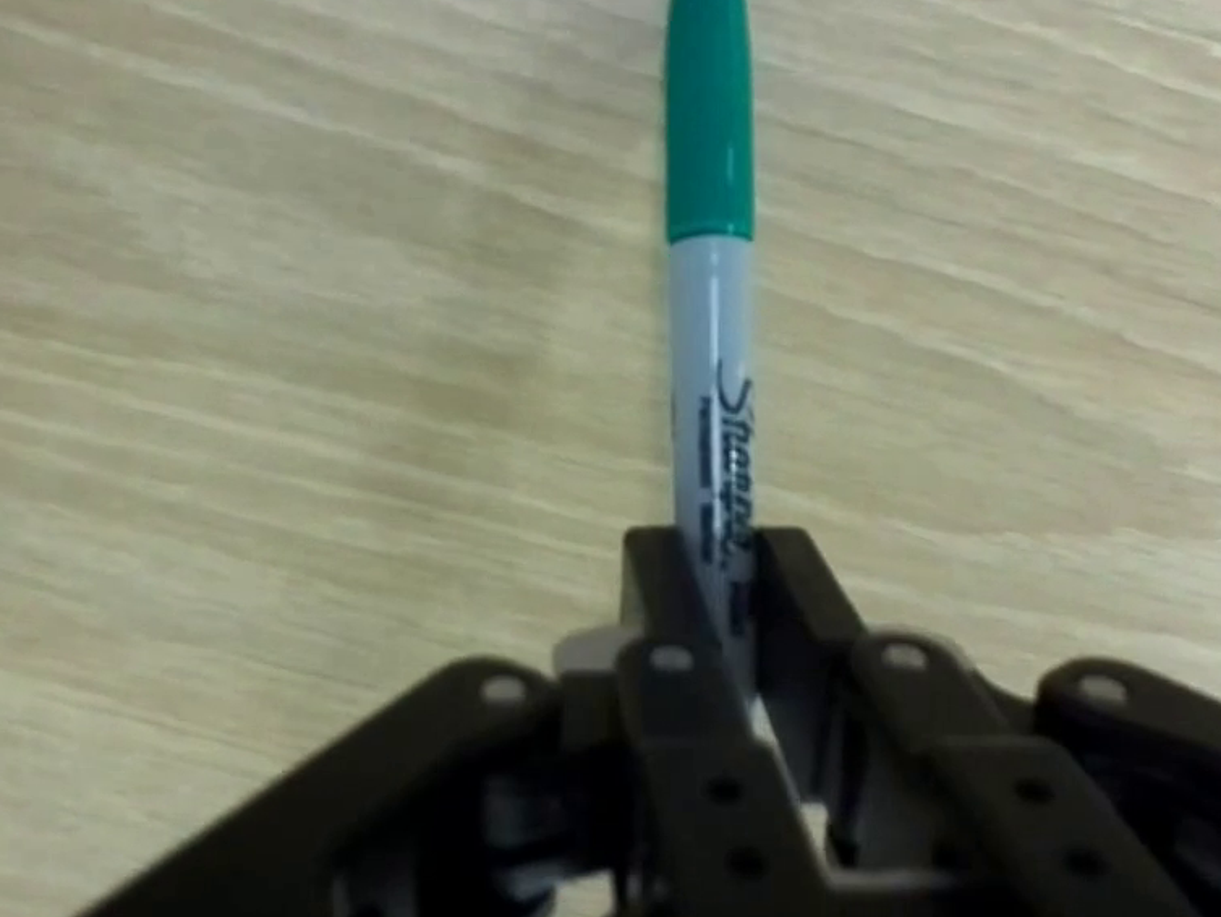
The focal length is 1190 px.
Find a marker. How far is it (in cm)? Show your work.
Location: (708, 96)
Edges: (670, 302), (751, 300)
Size in the image = √((751 - 670)² + (302 - 300)²) = 81 px
Actual size ≈ 1.1 cm
Depth = focal length · actual size / size in the image = 1190 · 1.1 / 81 = 16.2 cm
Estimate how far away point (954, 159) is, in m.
0.192
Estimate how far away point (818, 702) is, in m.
0.137
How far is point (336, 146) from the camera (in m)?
0.195
